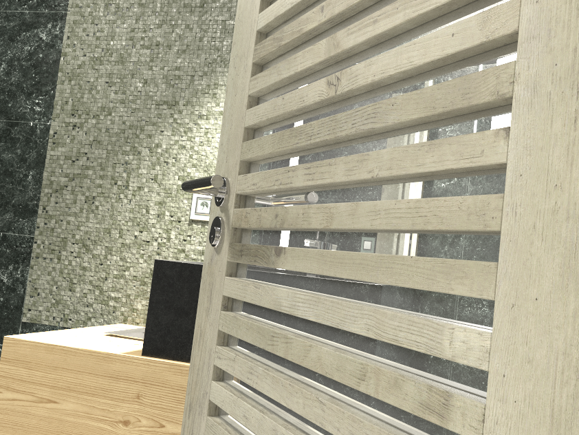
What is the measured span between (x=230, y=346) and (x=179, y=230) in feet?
5.56

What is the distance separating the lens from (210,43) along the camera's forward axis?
2861mm

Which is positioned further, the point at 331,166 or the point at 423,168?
the point at 331,166

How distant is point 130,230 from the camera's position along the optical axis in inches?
114

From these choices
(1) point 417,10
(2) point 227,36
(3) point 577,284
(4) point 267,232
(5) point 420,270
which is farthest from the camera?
(2) point 227,36

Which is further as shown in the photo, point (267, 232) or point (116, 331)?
point (116, 331)

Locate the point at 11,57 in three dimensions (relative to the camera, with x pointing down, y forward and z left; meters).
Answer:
(-0.80, 3.26, 1.37)

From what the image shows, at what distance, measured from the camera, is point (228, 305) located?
47.0 inches

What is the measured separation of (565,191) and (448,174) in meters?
0.19

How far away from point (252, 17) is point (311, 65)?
0.35m

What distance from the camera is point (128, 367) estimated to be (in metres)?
2.09

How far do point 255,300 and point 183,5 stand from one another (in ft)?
7.38

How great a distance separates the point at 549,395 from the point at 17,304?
3.01 metres

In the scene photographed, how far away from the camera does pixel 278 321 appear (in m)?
1.00

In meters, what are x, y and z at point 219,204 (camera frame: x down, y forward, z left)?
(-0.03, 1.26, 0.14)

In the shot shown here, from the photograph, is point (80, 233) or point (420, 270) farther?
point (80, 233)

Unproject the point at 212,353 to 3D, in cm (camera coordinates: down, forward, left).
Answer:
(26, 120, 15)

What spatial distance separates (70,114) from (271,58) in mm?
2173

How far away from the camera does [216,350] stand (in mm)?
1178

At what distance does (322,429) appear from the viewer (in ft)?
2.71

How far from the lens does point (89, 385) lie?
2.14m

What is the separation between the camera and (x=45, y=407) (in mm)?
2188

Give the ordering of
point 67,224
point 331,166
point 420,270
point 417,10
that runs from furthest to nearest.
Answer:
point 67,224, point 331,166, point 417,10, point 420,270
